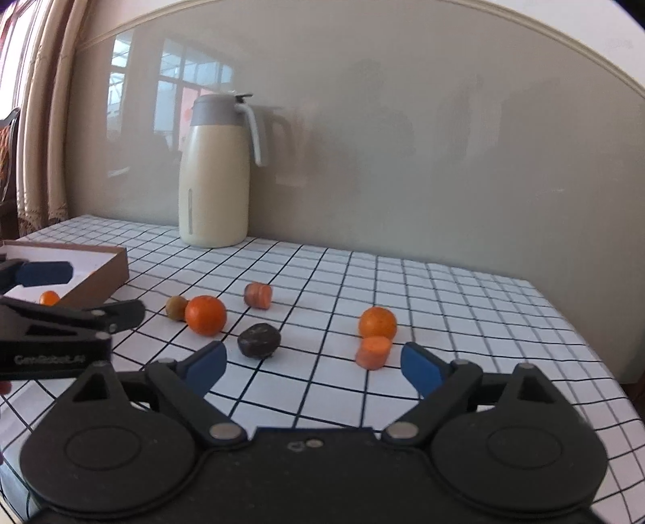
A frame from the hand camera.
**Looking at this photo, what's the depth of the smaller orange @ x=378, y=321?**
The z-distance from the camera to the smaller orange @ x=378, y=321 is 28.7 cm.

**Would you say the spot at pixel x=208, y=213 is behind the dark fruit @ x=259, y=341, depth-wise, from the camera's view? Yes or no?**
yes

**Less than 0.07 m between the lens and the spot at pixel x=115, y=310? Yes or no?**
no

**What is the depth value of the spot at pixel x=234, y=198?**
Along the camera's viewing axis, the spot at pixel x=234, y=198 is 49.5 cm out.

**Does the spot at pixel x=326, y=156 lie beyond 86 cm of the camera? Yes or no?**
no

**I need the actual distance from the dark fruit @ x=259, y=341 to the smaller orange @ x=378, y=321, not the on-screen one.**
The 3D distance between the dark fruit @ x=259, y=341 and the smaller orange @ x=378, y=321 comes to 11.6 cm.

